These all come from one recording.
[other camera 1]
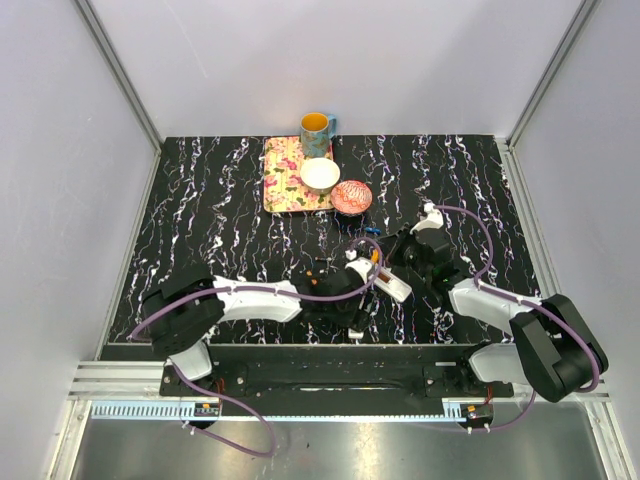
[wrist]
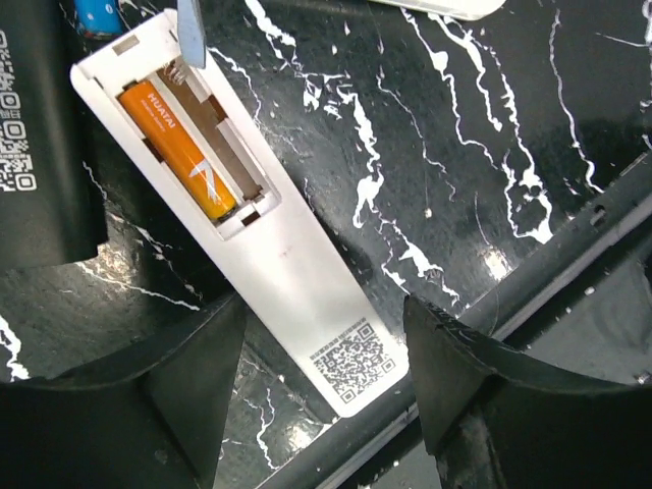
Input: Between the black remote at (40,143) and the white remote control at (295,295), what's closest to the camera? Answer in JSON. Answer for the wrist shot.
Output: {"result": "black remote"}
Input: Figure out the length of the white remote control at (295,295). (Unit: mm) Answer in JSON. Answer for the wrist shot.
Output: {"result_mm": 151}
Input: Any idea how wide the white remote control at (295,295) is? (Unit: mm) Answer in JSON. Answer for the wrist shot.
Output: {"result_mm": 35}
